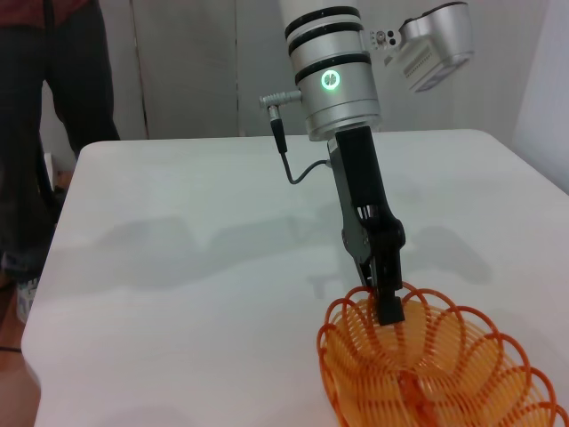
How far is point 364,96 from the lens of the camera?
1.139ft

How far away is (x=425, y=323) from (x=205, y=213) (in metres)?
0.286

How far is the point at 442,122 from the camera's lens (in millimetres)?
1118

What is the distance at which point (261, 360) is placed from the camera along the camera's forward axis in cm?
41.5

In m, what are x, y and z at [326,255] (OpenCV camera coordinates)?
(0.036, 0.041, 0.538)

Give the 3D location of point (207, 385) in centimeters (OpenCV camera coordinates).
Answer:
(-6.0, 12.3, 39.1)

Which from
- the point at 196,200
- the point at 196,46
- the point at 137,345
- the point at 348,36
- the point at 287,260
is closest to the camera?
the point at 348,36

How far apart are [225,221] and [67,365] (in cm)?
22.6

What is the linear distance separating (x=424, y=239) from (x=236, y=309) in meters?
0.226

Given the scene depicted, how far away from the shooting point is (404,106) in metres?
1.319

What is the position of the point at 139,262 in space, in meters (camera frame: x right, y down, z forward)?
(-0.142, 0.045, 0.506)

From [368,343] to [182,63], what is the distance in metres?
1.516

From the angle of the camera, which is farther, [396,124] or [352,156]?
[396,124]

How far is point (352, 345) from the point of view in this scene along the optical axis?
380mm

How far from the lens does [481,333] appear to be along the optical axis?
37.7cm

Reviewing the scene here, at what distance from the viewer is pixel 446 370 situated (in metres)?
0.377

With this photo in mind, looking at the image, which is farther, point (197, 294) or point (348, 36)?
point (197, 294)

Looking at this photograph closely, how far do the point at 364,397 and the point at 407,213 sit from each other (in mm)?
300

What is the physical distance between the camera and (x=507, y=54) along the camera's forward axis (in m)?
0.864

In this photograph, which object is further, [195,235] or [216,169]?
[216,169]

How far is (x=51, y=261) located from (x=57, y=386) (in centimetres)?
15.1

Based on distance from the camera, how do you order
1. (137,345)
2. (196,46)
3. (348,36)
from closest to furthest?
1. (348,36)
2. (137,345)
3. (196,46)

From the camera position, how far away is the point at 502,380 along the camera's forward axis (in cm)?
35.2
